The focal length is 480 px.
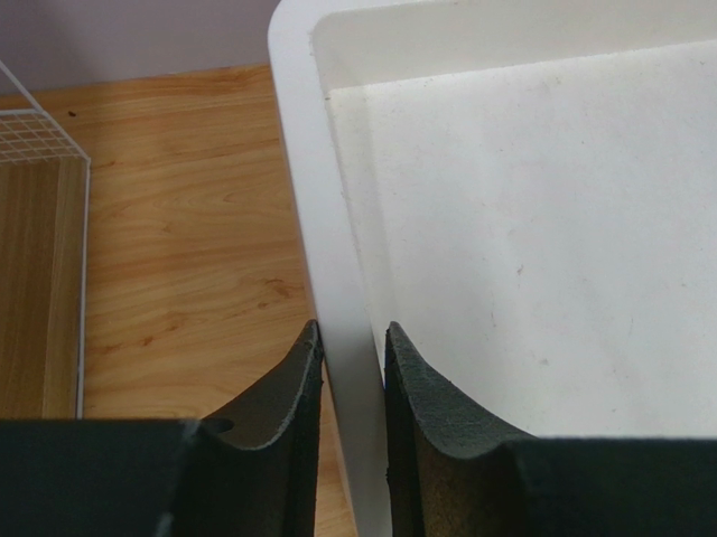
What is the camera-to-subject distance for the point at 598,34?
19.5 centimetres

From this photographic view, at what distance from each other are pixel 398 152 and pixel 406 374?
112 mm

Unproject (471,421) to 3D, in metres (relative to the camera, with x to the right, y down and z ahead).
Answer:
(0.018, 0.024, 0.077)

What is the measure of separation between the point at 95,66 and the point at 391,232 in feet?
1.367

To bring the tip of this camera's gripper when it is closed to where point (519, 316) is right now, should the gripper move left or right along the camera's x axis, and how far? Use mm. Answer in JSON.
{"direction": "right", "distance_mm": 60}

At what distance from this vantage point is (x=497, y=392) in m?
0.170

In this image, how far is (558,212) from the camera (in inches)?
7.43

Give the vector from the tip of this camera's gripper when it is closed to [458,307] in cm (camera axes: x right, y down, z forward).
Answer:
(3.7, -0.6, 2.7)

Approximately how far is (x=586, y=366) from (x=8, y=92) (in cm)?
54.5

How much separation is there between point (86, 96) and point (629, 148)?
1.565ft

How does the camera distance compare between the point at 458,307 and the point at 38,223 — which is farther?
the point at 38,223

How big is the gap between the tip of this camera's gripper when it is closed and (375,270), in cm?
3.5

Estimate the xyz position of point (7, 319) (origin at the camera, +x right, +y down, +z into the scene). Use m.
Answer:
(-0.279, 0.040, 0.381)

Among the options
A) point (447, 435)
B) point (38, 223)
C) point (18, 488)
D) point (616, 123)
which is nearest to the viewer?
point (18, 488)

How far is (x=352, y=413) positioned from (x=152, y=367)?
1.002 feet

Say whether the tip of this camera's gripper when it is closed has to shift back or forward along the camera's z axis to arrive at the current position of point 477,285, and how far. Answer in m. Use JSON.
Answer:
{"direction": "forward", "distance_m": 0.030}

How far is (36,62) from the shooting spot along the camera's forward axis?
437 millimetres

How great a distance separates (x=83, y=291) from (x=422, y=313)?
1.108 feet

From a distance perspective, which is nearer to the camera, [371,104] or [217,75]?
[371,104]

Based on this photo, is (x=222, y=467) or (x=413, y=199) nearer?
(x=222, y=467)

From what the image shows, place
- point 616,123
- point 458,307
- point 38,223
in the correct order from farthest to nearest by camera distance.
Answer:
point 38,223, point 616,123, point 458,307

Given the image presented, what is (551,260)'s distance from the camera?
0.183m

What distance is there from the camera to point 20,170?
1.394ft

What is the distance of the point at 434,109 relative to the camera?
0.196 metres

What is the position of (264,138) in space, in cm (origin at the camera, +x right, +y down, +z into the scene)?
(-8.9, -12.4, 46.1)

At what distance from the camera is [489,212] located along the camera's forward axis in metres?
0.187

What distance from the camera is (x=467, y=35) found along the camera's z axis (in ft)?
0.593
